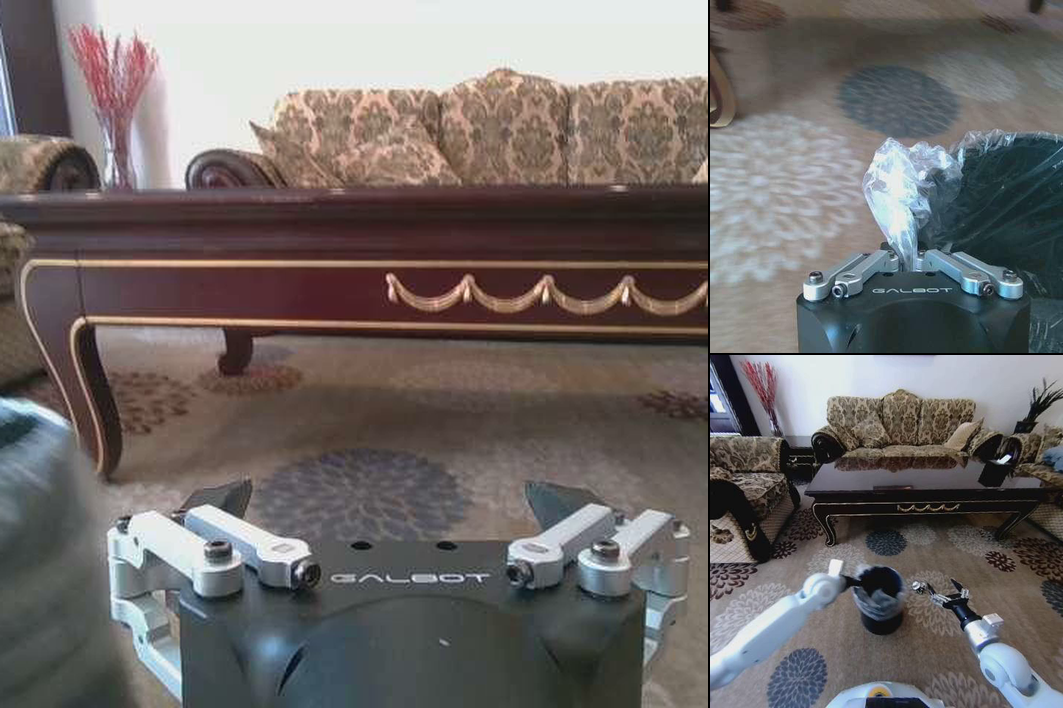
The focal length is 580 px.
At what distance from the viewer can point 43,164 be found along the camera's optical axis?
5.100 ft

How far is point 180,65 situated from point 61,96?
63.8 centimetres

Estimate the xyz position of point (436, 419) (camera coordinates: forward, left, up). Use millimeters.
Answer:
(1335, -189, -152)

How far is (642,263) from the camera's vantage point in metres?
0.78

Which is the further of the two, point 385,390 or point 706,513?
point 385,390

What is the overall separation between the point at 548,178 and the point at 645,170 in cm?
37.4

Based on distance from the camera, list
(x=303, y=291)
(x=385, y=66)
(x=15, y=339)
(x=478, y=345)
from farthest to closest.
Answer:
(x=385, y=66) > (x=478, y=345) > (x=15, y=339) > (x=303, y=291)

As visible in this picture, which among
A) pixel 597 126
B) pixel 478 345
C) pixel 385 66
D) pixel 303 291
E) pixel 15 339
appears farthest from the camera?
pixel 385 66

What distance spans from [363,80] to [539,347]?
160.4 cm

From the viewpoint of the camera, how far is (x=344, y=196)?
79.1 cm

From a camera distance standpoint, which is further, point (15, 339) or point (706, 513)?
point (15, 339)

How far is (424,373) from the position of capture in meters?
1.68

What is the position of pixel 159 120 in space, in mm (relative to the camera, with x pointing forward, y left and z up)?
(2923, 978, 1181)

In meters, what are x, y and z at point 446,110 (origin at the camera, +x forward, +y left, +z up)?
(2.450, -0.392, 1.038)

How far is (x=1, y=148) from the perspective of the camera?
1.57 m

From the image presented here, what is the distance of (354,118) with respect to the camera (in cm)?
246.5

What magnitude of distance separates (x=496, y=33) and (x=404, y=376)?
6.037 feet

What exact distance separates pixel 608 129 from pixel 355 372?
59.97 inches

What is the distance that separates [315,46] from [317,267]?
89.92 inches

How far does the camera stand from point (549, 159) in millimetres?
2375

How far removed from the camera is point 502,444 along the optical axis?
1.19 m

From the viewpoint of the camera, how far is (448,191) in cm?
77.4
